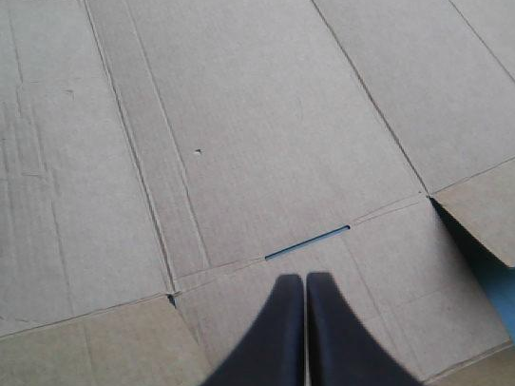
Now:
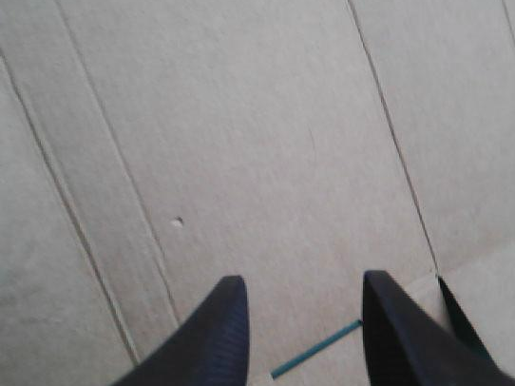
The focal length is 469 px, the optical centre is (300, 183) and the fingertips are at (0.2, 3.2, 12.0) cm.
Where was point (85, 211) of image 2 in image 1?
[140, 145]
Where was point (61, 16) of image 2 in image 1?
[134, 27]
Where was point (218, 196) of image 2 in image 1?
[226, 137]
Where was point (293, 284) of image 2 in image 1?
[283, 194]
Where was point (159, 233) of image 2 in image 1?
[184, 158]
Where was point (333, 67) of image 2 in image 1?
[316, 62]
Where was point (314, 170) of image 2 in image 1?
[301, 121]
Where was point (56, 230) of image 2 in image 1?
[120, 152]
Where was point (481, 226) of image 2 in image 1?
[465, 152]
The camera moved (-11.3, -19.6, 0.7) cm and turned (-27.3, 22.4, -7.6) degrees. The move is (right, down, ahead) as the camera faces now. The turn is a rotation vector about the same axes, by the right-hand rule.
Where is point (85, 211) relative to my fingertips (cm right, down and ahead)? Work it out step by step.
Match in image 1: (140, 145)
Lens distortion: small
Corrected for the turn = (140, 145) rotated by (27.3, -22.4, 7.6) degrees = (-157, -218)
Shift in y = -218 - 211 = -429 px
Pixels from centre = -218 - 183 = -401 px
Depth = (focal length * move down - pixels from centre * move ahead) / shift = (469 * (-19.6) - (-401) * 0.7) / (-429) = (-9192.4 - (-280.7)) / (-429) = -8911.7 / (-429) = 20.8 cm
Right of the camera = (x - centre x) * depth / focal length = (85 - 300) * 20.8 / 469 = -9.5 cm
Down from the camera = (y - centre y) * depth / focal length = (211 - 183) * 20.8 / 469 = 1.2 cm
Offset = (right, down, depth) - fingertips = (-9.5, 1.2, 20.8) - (0.2, 3.2, 12.0) = (-9.7, -2.0, 8.8) cm
Between the fingers? no
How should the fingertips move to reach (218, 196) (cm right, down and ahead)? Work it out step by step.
Match in image 1: (226, 137)
Lens distortion: small
Corrected for the turn = (226, 137) rotated by (27.3, -22.4, 7.6) degrees = (-2, -187)
Shift in y = -187 - 196 = -383 px
Pixels from centre = -187 - 183 = -370 px
Depth = (focal length * move down - pixels from centre * move ahead) / shift = (469 * (-19.6) - (-370) * 0.7) / (-383) = (-9192.4 - (-259)) / (-383) = -8933.4 / (-383) = 23.3 cm
Right of the camera = (x - centre x) * depth / focal length = (218 - 300) * 23.3 / 469 = -4.1 cm
Down from the camera = (y - centre y) * depth / focal length = (196 - 183) * 23.3 / 469 = 0.6 cm
Offset = (right, down, depth) - fingertips = (-4.1, 0.6, 23.3) - (0.2, 3.2, 12.0) = (-4.3, -2.6, 11.3) cm
Between the fingers? no
